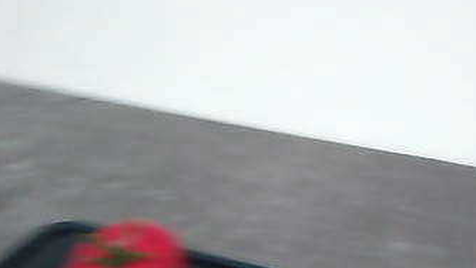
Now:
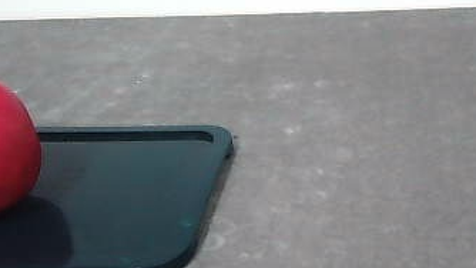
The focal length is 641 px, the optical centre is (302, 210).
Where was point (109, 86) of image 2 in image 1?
[245, 210]
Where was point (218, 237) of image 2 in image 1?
out of view
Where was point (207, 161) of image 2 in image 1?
out of view
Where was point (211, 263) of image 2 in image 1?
out of view
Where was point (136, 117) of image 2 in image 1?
[264, 252]
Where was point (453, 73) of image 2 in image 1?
out of view
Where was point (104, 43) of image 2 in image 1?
[246, 157]
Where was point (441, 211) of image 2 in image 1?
out of view
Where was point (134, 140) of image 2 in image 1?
out of view
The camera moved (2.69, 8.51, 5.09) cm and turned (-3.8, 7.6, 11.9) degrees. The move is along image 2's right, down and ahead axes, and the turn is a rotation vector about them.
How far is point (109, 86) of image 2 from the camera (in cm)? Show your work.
Match in image 1: (245, 210)
Lens distortion: small
Without the rotation = (245, 210) rotated by (3.8, -7.6, -11.9) degrees = (155, 188)
Disparity in y = 188 − 86 = 102 px
Pixels from centre = 188 − 210 = -22 px
Depth = (focal length × move down − pixels from centre × move ahead) ÷ disparity = (641 × 8.51 − (-22) × 5.09) ÷ 102 = (5454.91 − (-111.98)) ÷ 102 = 5566.89 ÷ 102 = 54.6 cm
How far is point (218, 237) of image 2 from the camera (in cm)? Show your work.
Match in image 1: out of view, so can't triangulate
Depth by eye ≈ 35.9 cm
